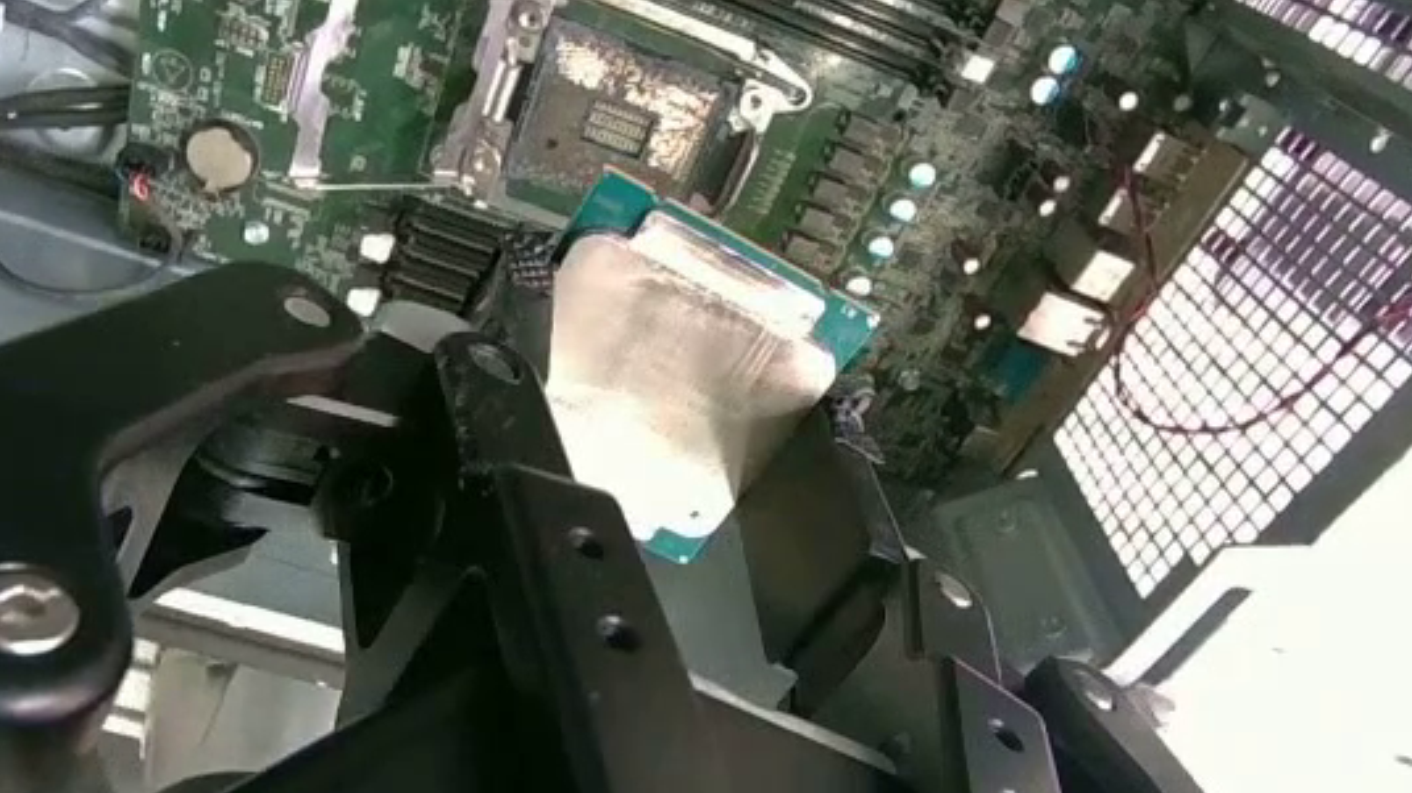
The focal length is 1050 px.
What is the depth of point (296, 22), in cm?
30.4
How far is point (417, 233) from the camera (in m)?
0.336
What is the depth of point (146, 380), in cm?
8.3
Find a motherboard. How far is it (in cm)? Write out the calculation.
Pixel: (881, 35)
Edges: (133, 127), (1197, 149)
Size in the image = sqrt((1197 - 133)^2 + (149 - 127)^2) = 1064 px
Actual size: about 32.0 cm
Distance from the camera = focal length * actual size / size in the image = 1050 * 32.0 / 1064 = 31.6 cm
